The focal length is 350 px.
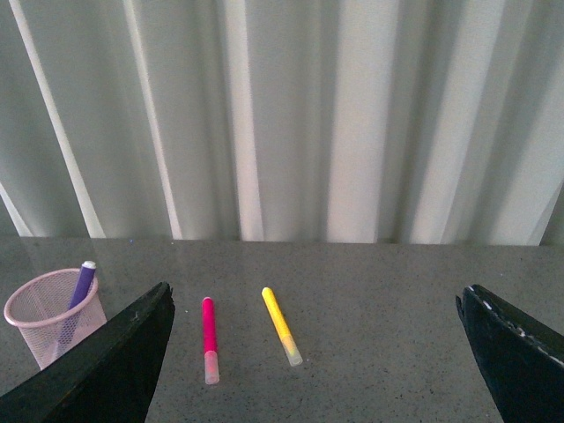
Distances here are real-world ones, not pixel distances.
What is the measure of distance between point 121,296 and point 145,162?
25.2 cm

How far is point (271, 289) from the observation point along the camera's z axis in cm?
53.9

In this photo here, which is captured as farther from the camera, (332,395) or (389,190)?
(389,190)

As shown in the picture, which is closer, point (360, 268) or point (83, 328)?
point (83, 328)

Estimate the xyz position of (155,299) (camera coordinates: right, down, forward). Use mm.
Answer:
(-32, 21, 89)

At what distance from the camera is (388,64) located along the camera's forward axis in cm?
49.6

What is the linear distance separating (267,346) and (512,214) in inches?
20.13

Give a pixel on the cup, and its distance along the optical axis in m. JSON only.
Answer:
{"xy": [48, 326], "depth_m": 0.352}

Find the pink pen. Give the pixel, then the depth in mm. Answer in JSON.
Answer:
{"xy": [209, 330], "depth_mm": 454}

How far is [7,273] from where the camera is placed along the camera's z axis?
1.914ft

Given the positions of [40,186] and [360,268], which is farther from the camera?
[40,186]

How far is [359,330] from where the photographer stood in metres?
0.466

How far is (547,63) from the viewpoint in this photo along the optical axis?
1.697 feet

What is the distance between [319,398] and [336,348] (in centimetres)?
7.3

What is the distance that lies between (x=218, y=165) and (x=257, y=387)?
38.5 cm

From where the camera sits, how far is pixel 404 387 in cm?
39.0

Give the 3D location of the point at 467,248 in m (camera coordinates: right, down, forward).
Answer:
(0.336, 0.060, 0.633)

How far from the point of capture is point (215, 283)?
1.820ft

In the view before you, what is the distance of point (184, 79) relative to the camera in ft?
1.767
